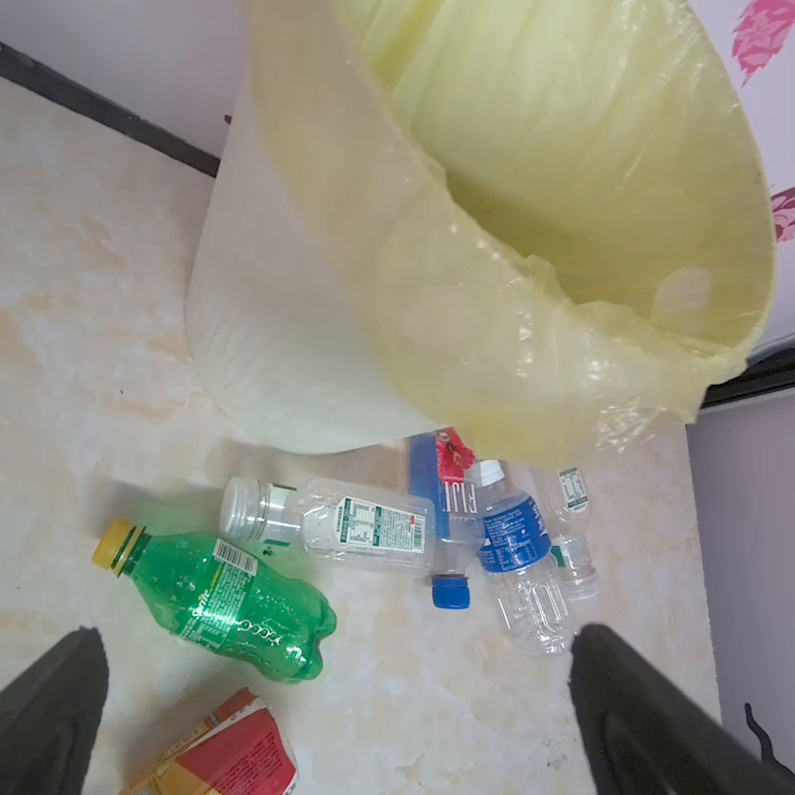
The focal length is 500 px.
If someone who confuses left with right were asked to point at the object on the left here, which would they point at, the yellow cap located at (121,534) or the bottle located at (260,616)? the bottle
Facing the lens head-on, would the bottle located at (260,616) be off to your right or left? right
